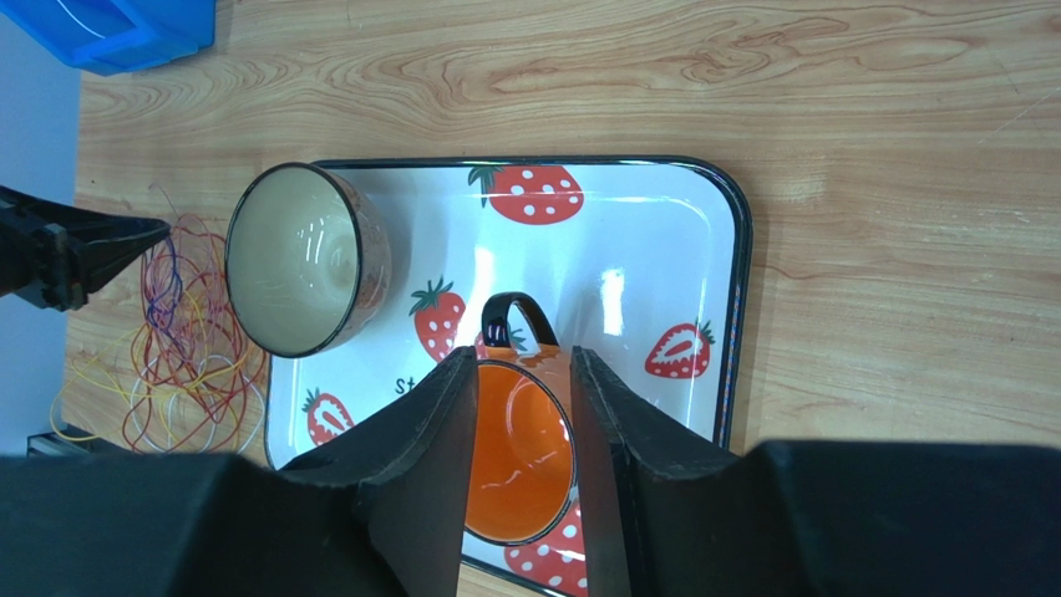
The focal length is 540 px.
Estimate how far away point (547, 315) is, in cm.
34.1
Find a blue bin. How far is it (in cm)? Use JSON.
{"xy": [120, 37], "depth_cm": 46.8}
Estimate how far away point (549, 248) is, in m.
0.34
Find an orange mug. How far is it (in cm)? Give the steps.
Pixel: (521, 488)
Edge pixels: (517, 544), (536, 303)
Apparent size = sqrt((536 - 517)^2 + (544 - 303)^2) = 242 px
Physical size ≈ 12.4 cm
Distance = focal length * physical size / apparent size = 540 * 12.4 / 242 = 27.7 cm
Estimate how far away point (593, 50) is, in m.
0.33
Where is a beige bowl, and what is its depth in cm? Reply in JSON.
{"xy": [308, 249], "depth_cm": 40.6}
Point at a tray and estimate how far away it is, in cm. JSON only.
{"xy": [624, 245], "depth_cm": 31.7}
